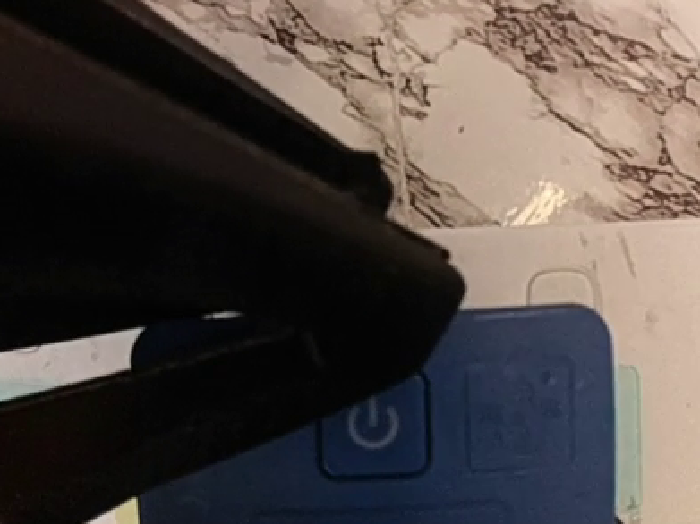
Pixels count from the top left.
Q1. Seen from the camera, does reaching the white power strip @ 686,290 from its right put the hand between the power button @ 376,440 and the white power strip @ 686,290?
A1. No

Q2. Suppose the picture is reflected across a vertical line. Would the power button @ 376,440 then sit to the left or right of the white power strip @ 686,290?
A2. Right

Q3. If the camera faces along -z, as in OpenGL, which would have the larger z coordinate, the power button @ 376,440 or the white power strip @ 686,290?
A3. The power button

